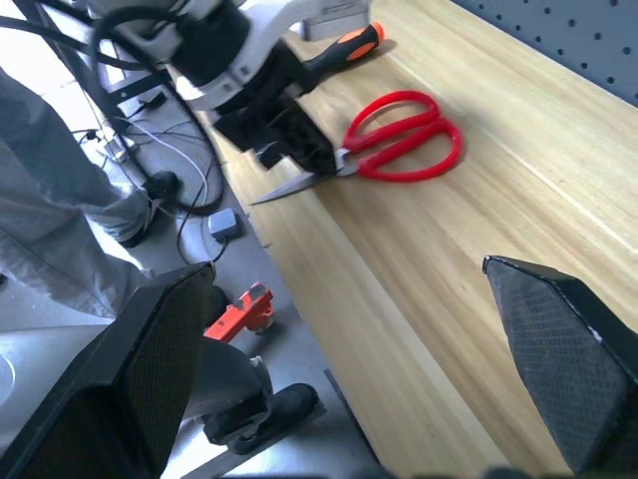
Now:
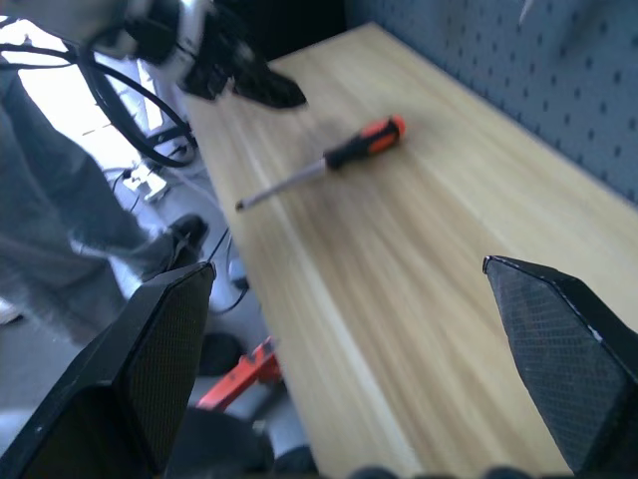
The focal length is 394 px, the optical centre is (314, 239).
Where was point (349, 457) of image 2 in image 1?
[352, 329]
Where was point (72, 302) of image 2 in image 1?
[47, 256]
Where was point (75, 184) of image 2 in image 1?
[36, 135]
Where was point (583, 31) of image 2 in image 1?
out of view
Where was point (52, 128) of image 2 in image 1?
[2, 72]
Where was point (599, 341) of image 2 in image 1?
on the gripper
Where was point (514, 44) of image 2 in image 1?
out of view
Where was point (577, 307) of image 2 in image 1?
on the gripper
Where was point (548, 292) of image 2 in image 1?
on the gripper
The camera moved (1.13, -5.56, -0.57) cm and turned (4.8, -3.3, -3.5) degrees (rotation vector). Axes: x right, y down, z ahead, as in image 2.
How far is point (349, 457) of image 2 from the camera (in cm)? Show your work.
Same point in image 1: (352, 329)
Lens distortion: small
With the camera's turn undone = (352, 329) rotated by (-4.8, 3.3, 3.5) degrees = (369, 368)
Parallax in y = 368 - 457 = -89 px
Pixels from centre = 368 - 239 = 129 px
Depth = (focal length * move down - pixels from centre * move ahead) / parallax = (394 * (-5.56) - 129 * (-0.57)) / (-89) = (-2190.64 - (-73.53)) / (-89) = -2117.11 / (-89) = 23.8 cm
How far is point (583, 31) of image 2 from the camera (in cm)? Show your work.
Same point in image 1: out of view, so can't triangulate
Estimated depth ~ 27.3 cm
